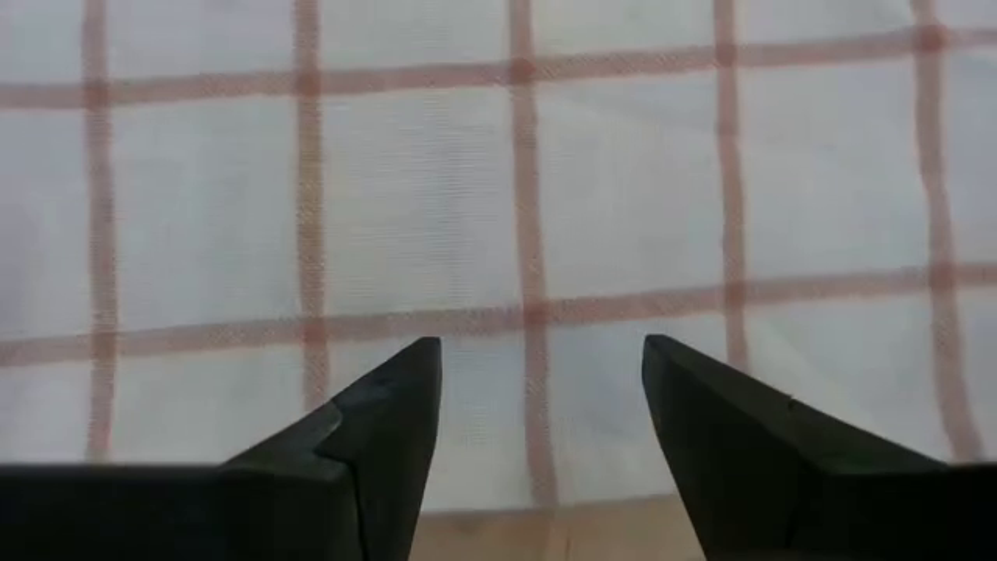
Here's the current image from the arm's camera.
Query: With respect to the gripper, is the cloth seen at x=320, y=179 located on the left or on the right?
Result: Left, judging by the image.
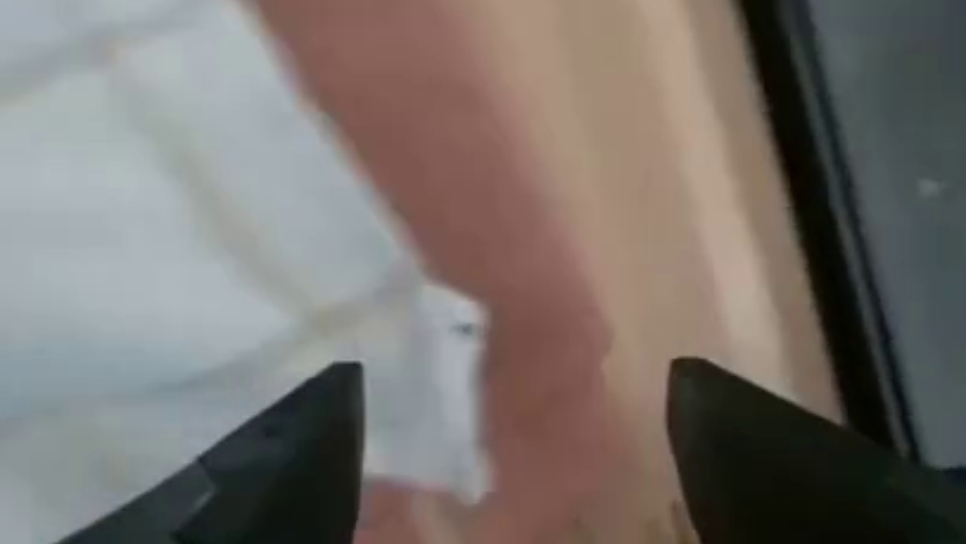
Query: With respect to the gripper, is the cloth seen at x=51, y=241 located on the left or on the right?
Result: Left, judging by the image.
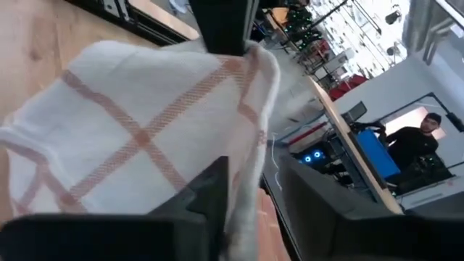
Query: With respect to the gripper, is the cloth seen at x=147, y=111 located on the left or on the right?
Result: Left, judging by the image.
